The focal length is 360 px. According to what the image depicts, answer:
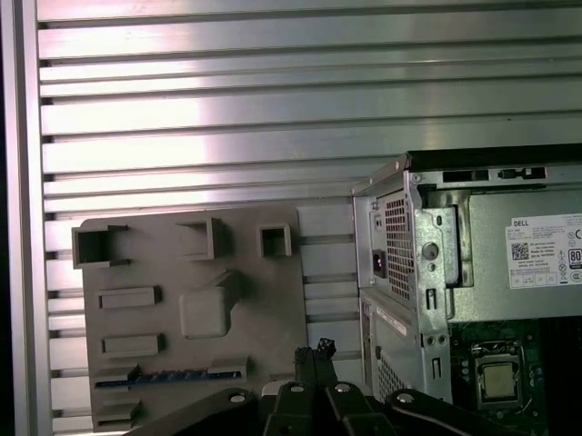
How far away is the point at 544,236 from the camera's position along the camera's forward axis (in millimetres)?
214

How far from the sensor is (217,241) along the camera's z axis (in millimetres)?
341

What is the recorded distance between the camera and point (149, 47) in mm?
372

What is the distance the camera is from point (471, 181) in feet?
0.671

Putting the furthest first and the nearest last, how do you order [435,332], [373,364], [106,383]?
[106,383] > [373,364] > [435,332]

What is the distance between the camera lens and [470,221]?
0.697 ft

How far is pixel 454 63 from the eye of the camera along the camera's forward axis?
377 mm

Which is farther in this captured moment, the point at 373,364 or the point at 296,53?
the point at 296,53

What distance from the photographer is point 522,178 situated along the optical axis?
205 mm

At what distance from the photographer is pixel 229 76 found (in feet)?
1.222

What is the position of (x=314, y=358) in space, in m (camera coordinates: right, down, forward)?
(0.011, 0.058, 0.154)

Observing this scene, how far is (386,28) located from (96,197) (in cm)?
34.9

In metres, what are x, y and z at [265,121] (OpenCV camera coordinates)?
(-0.024, -0.105, 0.372)

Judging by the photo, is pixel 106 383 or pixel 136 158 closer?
pixel 106 383

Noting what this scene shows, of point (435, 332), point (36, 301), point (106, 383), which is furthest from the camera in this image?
point (36, 301)

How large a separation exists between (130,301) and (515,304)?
0.320m

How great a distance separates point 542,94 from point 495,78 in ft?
0.175

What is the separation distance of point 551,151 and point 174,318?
0.334 m

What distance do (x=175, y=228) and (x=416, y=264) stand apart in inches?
9.66

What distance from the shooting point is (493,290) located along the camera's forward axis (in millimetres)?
212

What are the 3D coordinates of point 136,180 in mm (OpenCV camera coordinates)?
(-157, -44, 368)

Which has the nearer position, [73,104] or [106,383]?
[106,383]

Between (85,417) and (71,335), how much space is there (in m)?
0.083
